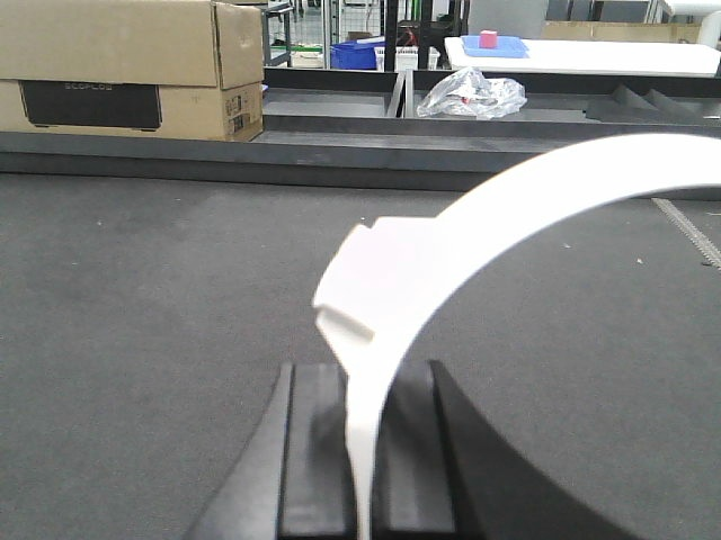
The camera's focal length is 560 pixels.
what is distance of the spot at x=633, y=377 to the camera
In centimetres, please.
56.9
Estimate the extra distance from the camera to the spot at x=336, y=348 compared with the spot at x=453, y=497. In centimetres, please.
2.5
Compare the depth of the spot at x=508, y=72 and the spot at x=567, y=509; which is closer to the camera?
spot at x=567, y=509
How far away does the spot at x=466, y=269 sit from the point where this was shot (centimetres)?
9.5
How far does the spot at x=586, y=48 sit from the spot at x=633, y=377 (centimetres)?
203.8
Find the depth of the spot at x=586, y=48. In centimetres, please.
225.5
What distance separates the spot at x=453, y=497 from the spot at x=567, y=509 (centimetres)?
1.5
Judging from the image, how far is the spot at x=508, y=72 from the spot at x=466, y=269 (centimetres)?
192.0
